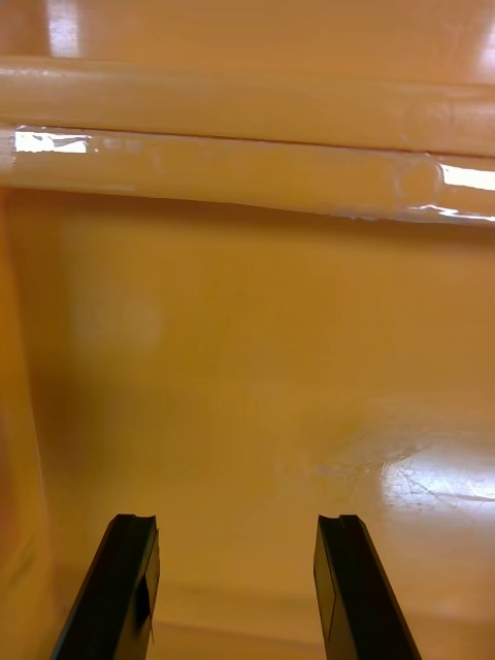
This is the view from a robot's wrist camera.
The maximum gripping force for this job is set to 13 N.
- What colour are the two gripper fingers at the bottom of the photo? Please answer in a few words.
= Black or very dark.
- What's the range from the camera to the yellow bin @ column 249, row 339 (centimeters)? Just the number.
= 18.9
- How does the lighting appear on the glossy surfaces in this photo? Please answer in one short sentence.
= Bright light produces white reflections on the glossy surfaces.
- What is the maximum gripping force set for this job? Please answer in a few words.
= 13 N
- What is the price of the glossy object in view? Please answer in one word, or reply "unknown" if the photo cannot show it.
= Unknown
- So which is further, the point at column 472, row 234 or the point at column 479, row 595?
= point at column 479, row 595
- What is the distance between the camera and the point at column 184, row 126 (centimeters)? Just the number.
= 9.9
